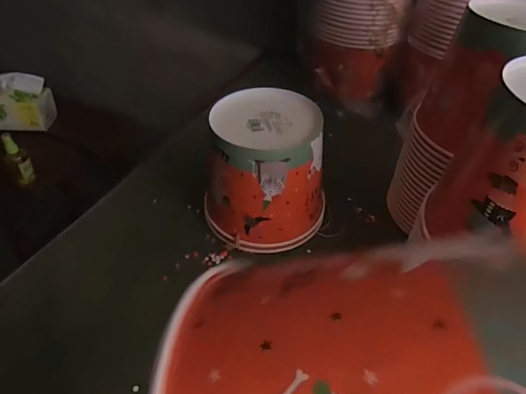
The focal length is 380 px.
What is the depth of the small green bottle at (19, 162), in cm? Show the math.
Endpoints: (3, 132), (29, 184)
Real size ≈ 12.8 cm
Size in the image = √((29 − 3)² + (184 − 132)²) = 58 px
Depth = focal length × real size / size in the image = 380 × 12.8 / 58 = 83.9 cm
